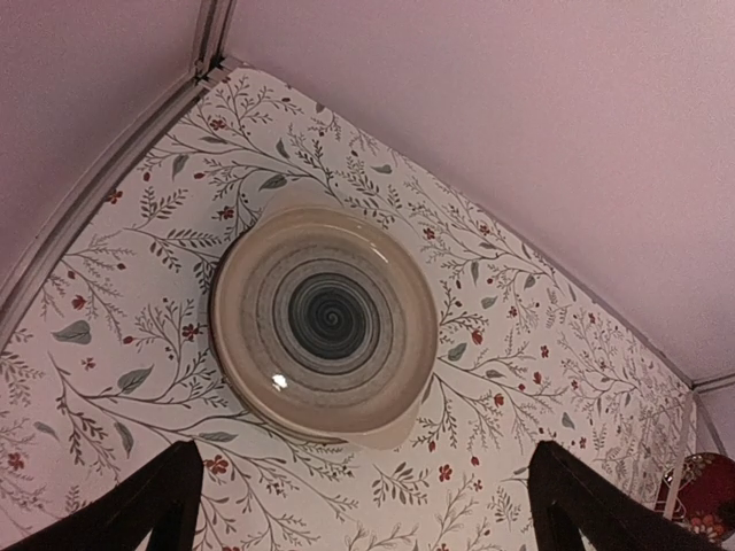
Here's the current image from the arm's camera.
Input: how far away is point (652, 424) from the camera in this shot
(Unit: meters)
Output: Looks like 0.522 m.
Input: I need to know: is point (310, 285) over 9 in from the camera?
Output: yes
